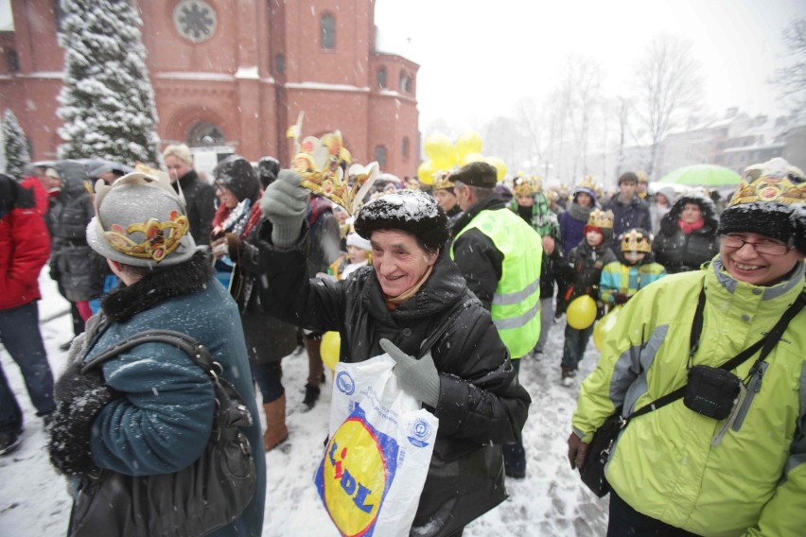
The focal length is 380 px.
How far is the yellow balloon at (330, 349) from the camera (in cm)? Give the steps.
Edge pixels: (335, 331), (332, 372)
Actual size ~ 38.3 cm
Apparent size = sqrt((335 - 332)**2 + (372 - 331)**2) = 41 px
Depth = focal length * actual size / apparent size = 380 * 38.3 / 41 = 355.0 cm
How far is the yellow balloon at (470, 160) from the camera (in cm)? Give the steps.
Edge pixels: (459, 164), (484, 157)
Actual size ~ 31.0 cm
Apparent size = sqrt((484 - 459)**2 + (164 - 157)**2) = 26 px
Depth = focal length * actual size / apparent size = 380 * 31.0 / 26 = 453.1 cm
